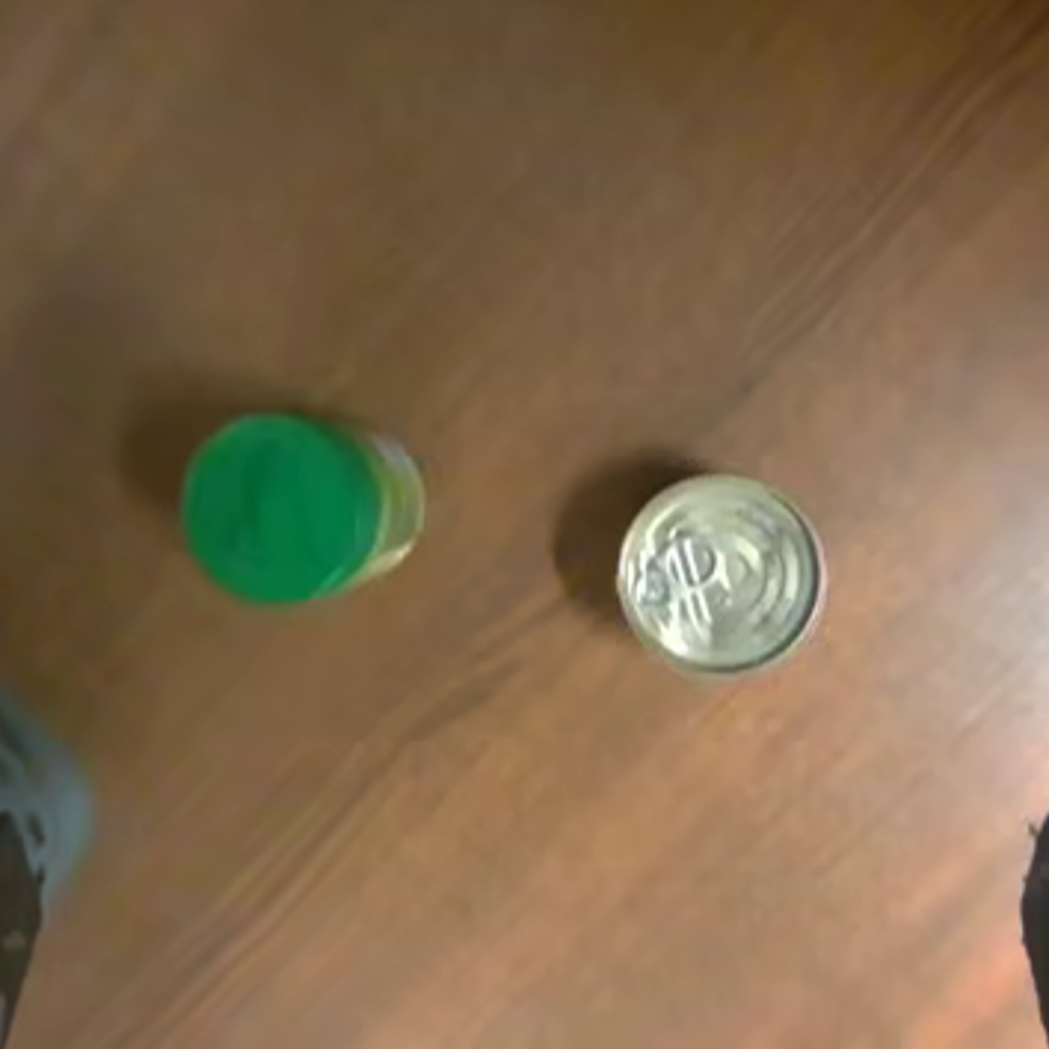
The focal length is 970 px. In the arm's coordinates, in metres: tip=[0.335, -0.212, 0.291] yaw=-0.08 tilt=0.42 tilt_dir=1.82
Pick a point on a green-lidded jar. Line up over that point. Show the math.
Green-lidded jar: at (303, 496)
Spot straight below the gripper: (645, 582)
Error right in the image ≈ -0.114 m
Error up in the image ≈ 0.033 m
Image right, in the arm's axes = (cos(yaw), sin(yaw)) = (cos(-0.08), sin(-0.08)) = (0.997, -0.080)
Image up, in the arm's axes = (-sin(yaw), cos(yaw)) = (0.080, 0.997)
Move = error right × image right + error up × image up = -0.114 × (0.997, -0.080) + 0.033 × (0.080, 0.997) = (-0.111, 0.042) m
Goal = tip + move = (0.335, -0.212) + (-0.111, 0.042) = (0.224, -0.170) m
Distance to move = √((-0.111)² + 0.042²) = 0.119 m
Already lined up (within 0.02 m)? 0.119 ≥ 0.02, so no
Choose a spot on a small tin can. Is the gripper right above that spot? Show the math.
Small tin can: at (718, 561)
Spot straight below the gripper: (645, 582)
Error right in the image ≈ 0.027 m
Error up in the image ≈ 0.008 m
Image right, in the arm's axes = (cos(yaw), sin(yaw)) = (cos(-0.08), sin(-0.08)) = (0.997, -0.080)
Image up, in the arm's axes = (-sin(yaw), cos(yaw)) = (0.080, 0.997)
Move = error right × image right + error up × image up = 0.027 × (0.997, -0.080) + 0.008 × (0.080, 0.997) = (0.028, 0.006) m
Goal = tip + move = (0.335, -0.212) + (0.028, 0.006) = (0.363, -0.206) m
Distance to move = √(0.028² + 0.006²) = 0.029 m
Lined up (within 0.02 m)? 0.029 ≥ 0.02, so no
